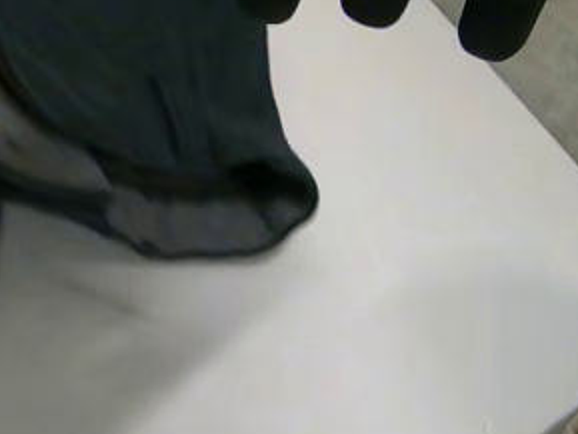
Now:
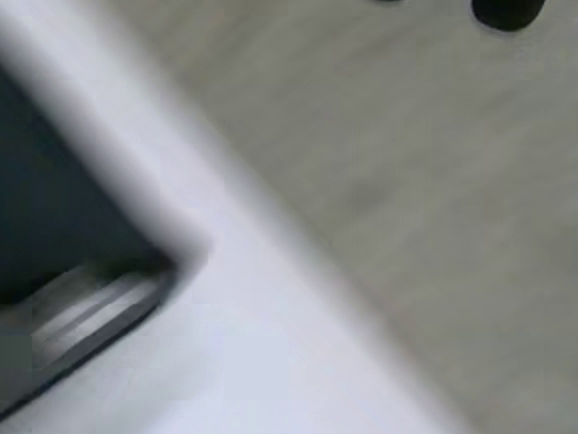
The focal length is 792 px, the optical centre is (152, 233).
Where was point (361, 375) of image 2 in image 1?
[532, 161]
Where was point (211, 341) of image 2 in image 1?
[389, 110]
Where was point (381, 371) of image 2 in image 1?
[551, 161]
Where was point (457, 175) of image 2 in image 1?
out of view
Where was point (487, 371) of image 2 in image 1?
out of view
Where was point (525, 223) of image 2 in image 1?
out of view
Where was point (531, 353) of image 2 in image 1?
out of view
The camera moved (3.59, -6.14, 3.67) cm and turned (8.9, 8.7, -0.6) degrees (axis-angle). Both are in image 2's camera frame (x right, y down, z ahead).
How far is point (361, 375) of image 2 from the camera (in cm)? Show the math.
Same point in image 1: (532, 161)
Lens distortion: small
Corrected for the turn = (532, 161) rotated by (-8.9, -8.7, 0.6) degrees = (393, 288)
Disparity in y = 288 - 375 = -87 px
Pixels from centre = 288 - 233 = 55 px
Depth = (focal length · move down - pixels from centre · move ahead) / disparity = (792 · (-6.14) - 55 · 3.67) / (-87) = (-4862.88 - 201.85) / (-87) = -5064.73 / (-87) = 58.2 cm
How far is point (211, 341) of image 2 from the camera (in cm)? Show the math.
Same point in image 1: (389, 110)
Lens distortion: small
Corrected for the turn = (389, 110) rotated by (-8.9, -8.7, 0.6) degrees = (261, 238)
Disparity in y = 238 - 341 = -103 px
Pixels from centre = 238 - 233 = 5 px
Depth = (focal length · move down - pixels from centre · move ahead) / disparity = (792 · (-6.14) - 5 · 3.67) / (-103) = (-4862.88 - 18.35) / (-103) = -4881.23 / (-103) = 47.4 cm
